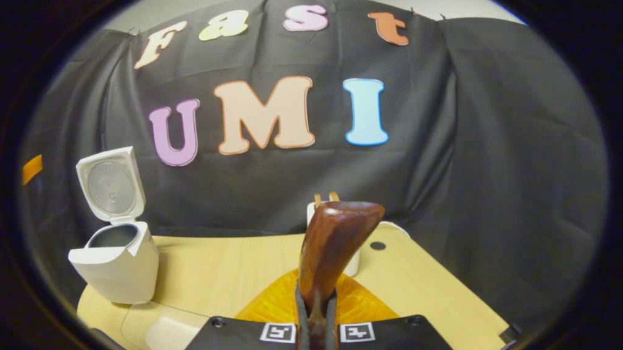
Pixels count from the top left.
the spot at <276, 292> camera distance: 9.5 cm.
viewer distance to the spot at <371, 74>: 69.3 cm.
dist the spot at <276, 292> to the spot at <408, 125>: 83.1 cm.
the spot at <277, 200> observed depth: 76.6 cm.
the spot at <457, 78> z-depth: 63.4 cm.
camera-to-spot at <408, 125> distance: 73.2 cm.
